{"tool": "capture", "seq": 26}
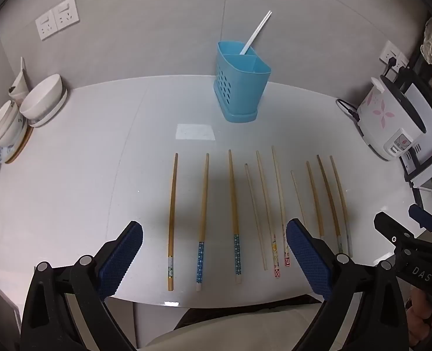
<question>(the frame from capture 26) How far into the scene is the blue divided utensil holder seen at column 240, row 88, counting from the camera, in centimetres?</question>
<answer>I'd estimate 30 cm.</answer>
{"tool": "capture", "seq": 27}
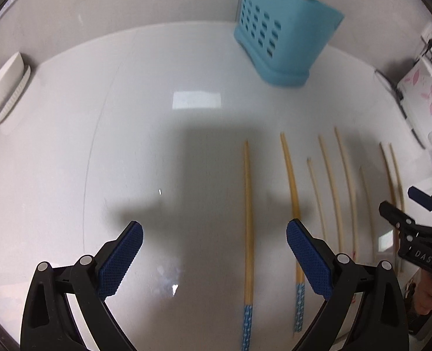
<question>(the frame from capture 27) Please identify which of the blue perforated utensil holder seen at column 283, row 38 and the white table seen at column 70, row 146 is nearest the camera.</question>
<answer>The blue perforated utensil holder.</answer>
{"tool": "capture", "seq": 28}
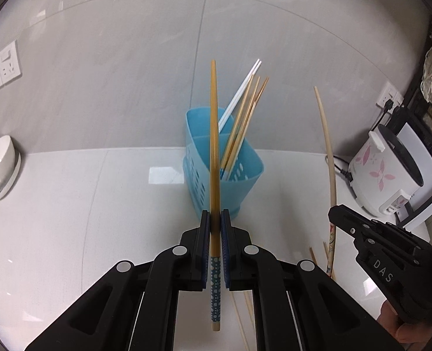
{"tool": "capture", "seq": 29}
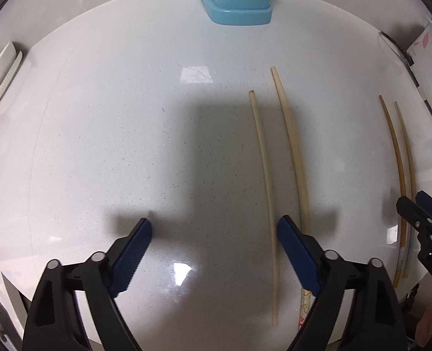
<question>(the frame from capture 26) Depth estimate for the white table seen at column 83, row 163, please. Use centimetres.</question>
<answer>Roughly 30 cm from the viewpoint.</answer>
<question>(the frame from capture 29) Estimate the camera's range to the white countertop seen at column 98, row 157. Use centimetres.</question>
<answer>Approximately 13 cm.</answer>
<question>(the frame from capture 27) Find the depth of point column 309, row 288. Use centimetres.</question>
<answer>About 14 cm.</answer>
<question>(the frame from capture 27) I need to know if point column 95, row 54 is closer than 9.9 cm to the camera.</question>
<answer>no</answer>
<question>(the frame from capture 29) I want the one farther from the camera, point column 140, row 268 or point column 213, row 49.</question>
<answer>Point column 213, row 49 is the farther one.</answer>
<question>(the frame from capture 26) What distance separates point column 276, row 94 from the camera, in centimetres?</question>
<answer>About 45 cm.</answer>
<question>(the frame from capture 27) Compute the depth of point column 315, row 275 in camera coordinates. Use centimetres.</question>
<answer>Estimated at 7 cm.</answer>
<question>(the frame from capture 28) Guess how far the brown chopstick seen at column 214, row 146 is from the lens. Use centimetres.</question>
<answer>It's roughly 13 cm from the lens.</answer>
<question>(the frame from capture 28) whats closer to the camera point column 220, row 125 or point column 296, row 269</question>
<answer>Point column 296, row 269 is the nearer one.</answer>
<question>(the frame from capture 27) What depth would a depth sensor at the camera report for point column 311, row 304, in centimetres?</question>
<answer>Point column 311, row 304 sits about 14 cm away.</answer>
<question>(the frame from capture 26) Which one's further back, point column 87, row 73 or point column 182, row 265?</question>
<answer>Point column 87, row 73 lies farther out.</answer>
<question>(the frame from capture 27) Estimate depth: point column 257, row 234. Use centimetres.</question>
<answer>16 cm or so.</answer>
